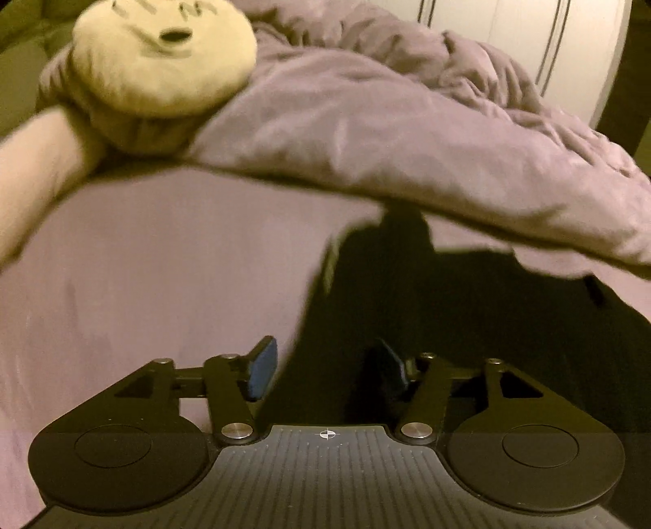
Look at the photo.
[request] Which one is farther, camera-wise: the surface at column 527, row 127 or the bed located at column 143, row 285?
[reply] The surface at column 527, row 127 lies farther out.
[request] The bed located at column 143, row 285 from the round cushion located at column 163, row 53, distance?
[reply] Somewhere around 27.4 centimetres.
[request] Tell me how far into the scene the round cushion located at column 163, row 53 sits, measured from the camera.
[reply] 25.5 centimetres or so.
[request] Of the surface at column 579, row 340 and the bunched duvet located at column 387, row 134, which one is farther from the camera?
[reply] It would be the bunched duvet located at column 387, row 134.
